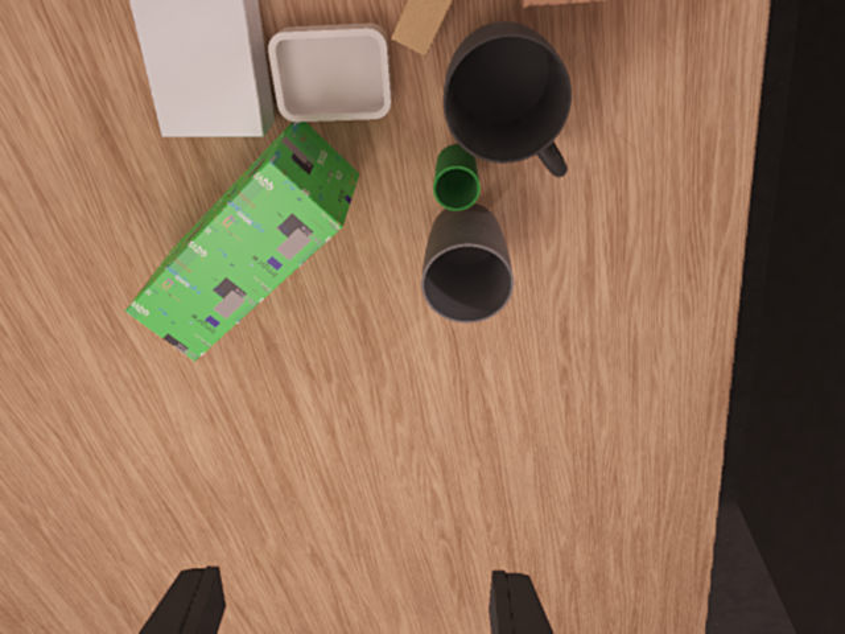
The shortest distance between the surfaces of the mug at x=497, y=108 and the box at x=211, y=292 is 0.08 m.
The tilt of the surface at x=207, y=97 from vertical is 90°.
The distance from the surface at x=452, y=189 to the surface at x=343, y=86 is 0.10 m.
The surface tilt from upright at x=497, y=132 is 7°.
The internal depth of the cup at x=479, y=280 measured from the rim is 0.07 m.
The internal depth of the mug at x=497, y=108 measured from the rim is 0.06 m.
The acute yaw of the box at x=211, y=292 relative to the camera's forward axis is 43°.
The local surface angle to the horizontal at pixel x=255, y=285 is 0°.
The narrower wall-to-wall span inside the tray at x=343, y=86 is 0.05 m.
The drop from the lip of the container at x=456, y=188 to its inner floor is 0.04 m.
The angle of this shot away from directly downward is 34°.
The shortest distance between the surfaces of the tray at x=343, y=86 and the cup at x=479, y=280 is 0.08 m.
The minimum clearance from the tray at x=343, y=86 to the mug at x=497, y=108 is 0.04 m.
